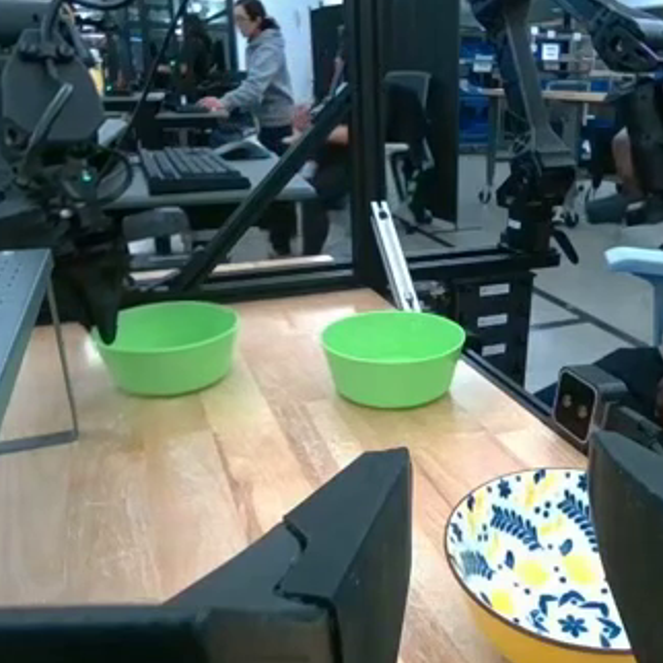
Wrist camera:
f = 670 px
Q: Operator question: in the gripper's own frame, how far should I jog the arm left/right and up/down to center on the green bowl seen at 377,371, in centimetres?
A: left 5.2; down 13.9
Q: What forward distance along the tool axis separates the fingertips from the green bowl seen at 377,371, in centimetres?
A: 36.9
